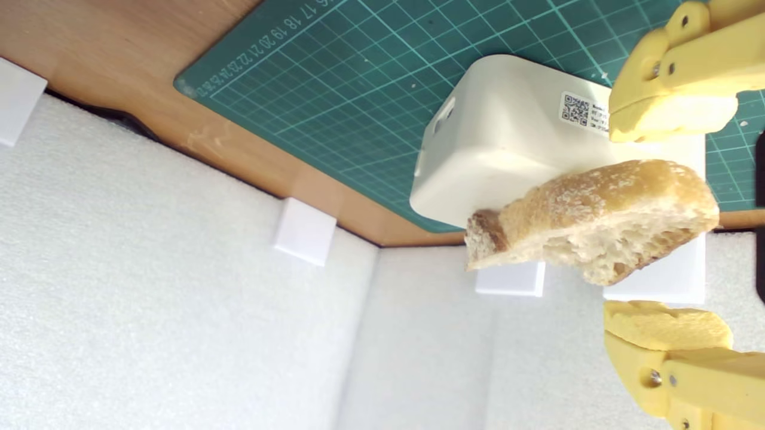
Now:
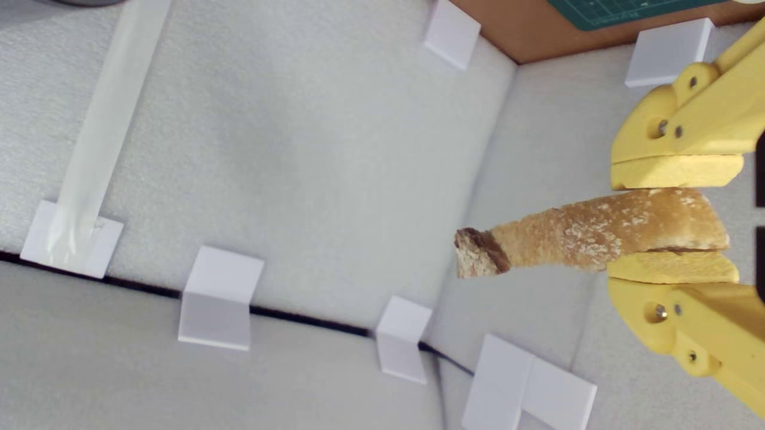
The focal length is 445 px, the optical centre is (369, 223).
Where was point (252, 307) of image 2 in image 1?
out of view
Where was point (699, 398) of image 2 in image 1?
out of view
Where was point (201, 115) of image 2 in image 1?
out of view
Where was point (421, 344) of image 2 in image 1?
out of view
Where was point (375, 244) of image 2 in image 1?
out of view
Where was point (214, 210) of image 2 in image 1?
out of view
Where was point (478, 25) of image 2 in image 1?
[333, 219]
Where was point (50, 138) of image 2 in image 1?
out of view
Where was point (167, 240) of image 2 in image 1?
out of view
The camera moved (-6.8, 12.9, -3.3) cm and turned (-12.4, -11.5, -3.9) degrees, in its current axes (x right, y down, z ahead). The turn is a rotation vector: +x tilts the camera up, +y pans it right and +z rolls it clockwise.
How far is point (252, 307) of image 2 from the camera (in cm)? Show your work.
Match in image 1: out of view, so can't triangulate
Estimated depth ~ 51.8 cm
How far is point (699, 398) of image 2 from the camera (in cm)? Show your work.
Match in image 1: out of view, so can't triangulate
Estimated depth ~ 37.0 cm
